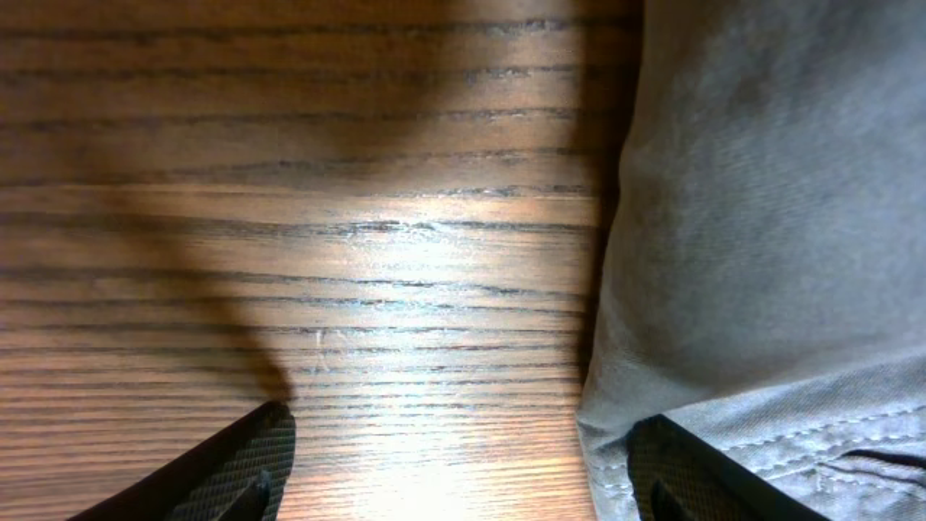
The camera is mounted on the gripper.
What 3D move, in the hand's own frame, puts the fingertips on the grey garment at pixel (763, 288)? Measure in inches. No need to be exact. right by 2 inches, up by 1 inch, back by 0 inches
